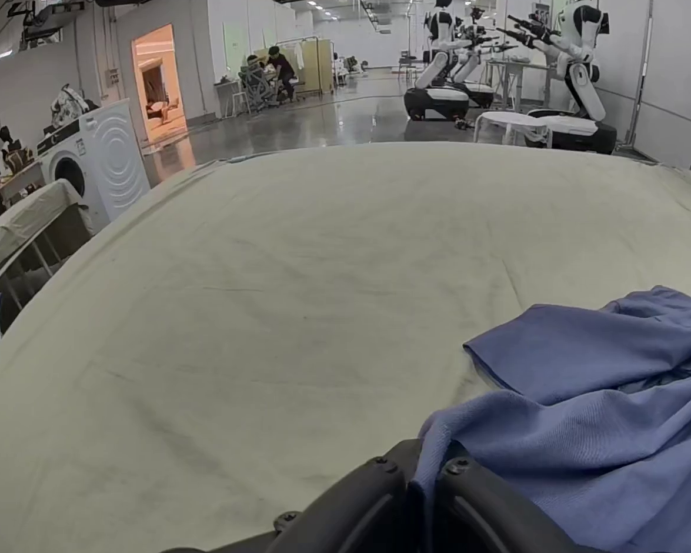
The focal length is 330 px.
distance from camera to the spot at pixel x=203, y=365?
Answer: The spot at pixel x=203, y=365 is at a depth of 11.7 inches.
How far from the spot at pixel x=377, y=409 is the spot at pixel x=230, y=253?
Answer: In the real scene, the spot at pixel x=230, y=253 and the spot at pixel x=377, y=409 are separated by 13.0 inches, point to point.
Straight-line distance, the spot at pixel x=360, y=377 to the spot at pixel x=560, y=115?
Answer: The actual distance between the spot at pixel x=360, y=377 and the spot at pixel x=560, y=115 is close to 109.9 inches.
